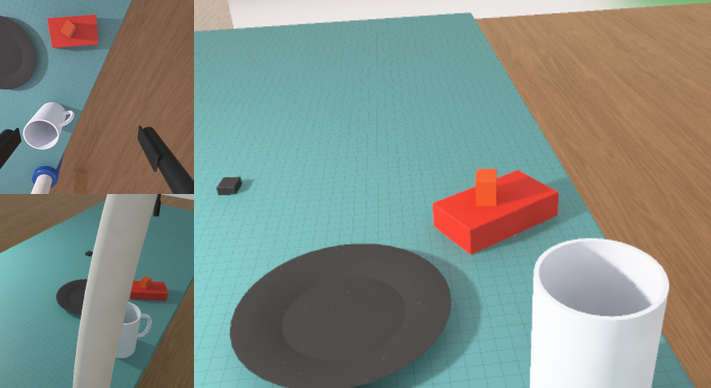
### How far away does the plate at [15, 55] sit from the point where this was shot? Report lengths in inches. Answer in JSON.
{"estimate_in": 14.3}

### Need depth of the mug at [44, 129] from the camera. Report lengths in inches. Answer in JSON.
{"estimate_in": 15.8}

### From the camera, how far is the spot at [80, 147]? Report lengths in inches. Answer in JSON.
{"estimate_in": 59.0}

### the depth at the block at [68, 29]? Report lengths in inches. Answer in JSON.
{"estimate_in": 12.0}

